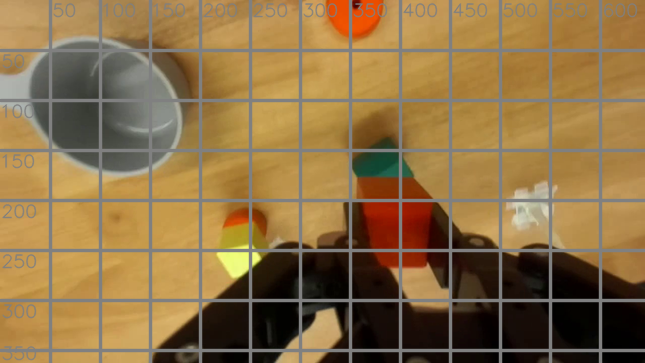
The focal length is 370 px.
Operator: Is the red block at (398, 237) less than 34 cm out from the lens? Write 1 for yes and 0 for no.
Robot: 1
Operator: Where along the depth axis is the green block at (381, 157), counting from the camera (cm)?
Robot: roughly 28.5 cm
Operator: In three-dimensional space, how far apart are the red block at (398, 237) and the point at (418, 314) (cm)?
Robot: roughly 6.1 cm
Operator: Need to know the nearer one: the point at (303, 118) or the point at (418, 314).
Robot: the point at (418, 314)
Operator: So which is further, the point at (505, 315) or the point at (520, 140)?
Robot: the point at (520, 140)
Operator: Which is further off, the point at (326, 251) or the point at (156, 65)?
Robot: the point at (156, 65)
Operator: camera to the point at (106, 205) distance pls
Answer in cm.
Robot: roughly 31.4 cm
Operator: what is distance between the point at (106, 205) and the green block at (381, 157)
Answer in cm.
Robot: roughly 23.4 cm
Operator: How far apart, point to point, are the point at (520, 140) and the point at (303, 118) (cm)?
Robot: roughly 19.1 cm
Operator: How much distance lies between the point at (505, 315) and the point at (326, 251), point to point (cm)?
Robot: roughly 6.1 cm
